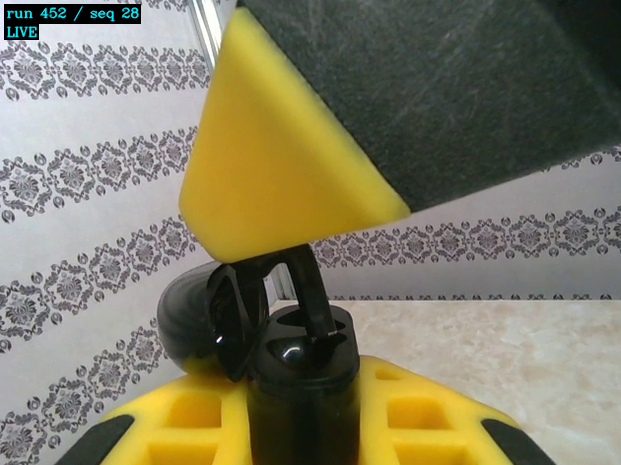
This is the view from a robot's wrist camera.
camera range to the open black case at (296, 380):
6 centimeters.
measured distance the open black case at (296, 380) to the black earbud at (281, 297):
79 centimeters.
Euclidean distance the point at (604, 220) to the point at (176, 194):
65 centimeters.
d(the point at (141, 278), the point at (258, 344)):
56 centimeters.
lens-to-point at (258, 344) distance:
7 centimeters.
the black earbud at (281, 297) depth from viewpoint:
84 centimeters.
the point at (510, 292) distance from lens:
64 centimeters.
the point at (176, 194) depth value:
65 centimeters.
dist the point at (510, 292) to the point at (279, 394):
67 centimeters.
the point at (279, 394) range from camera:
6 centimeters.
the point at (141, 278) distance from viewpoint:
58 centimeters.
